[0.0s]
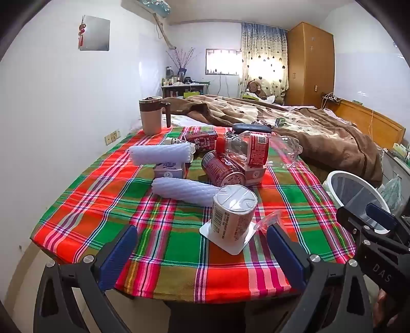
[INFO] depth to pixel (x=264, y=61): 199 centimeters
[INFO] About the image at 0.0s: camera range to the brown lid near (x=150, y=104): 47 centimeters
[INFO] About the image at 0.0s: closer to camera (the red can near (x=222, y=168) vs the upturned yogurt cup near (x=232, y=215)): the upturned yogurt cup
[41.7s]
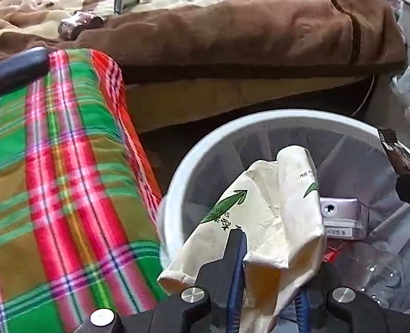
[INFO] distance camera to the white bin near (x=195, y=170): 23 centimeters
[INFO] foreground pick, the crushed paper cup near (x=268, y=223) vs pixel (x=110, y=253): the crushed paper cup near (x=268, y=223)
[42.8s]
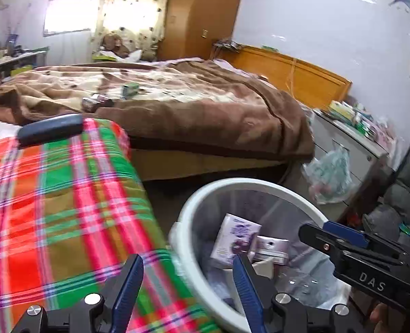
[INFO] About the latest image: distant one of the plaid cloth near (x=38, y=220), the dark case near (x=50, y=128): the dark case
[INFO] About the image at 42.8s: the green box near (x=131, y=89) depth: 78 centimeters
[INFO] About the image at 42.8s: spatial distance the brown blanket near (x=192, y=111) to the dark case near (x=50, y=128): 47 centimeters
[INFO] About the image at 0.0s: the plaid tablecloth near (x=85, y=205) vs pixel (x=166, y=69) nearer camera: the plaid tablecloth near (x=85, y=205)
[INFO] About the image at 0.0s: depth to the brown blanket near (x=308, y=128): 93 centimeters
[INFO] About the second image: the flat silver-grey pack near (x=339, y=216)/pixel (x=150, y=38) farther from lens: pixel (x=150, y=38)
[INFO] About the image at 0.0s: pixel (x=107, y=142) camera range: 127 centimeters
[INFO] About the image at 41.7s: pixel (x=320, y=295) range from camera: 7 centimeters
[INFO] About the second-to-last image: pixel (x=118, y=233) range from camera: 19 centimeters
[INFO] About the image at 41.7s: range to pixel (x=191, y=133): 82 centimeters
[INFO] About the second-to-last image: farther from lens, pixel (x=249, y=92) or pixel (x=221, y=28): pixel (x=249, y=92)
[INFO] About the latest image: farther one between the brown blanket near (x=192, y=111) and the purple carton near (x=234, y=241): the brown blanket
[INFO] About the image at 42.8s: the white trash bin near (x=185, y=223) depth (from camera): 22 centimeters
